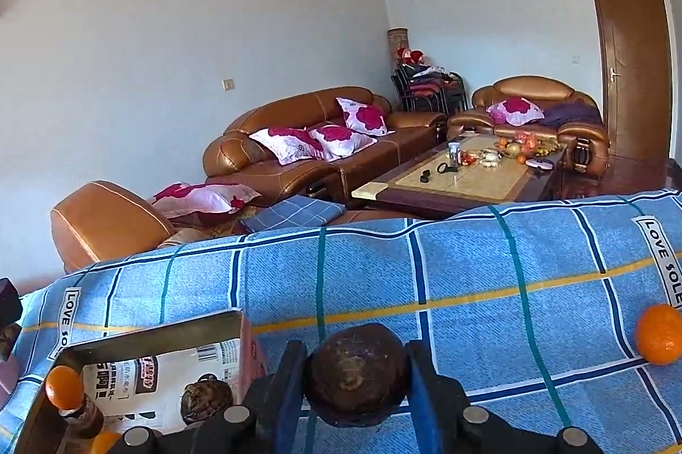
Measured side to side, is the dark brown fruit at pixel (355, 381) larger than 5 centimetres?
no
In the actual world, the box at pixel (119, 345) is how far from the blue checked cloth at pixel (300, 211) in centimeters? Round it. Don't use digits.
one hundred twenty-two centimetres
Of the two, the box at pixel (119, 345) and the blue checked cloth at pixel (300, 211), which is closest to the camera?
the box
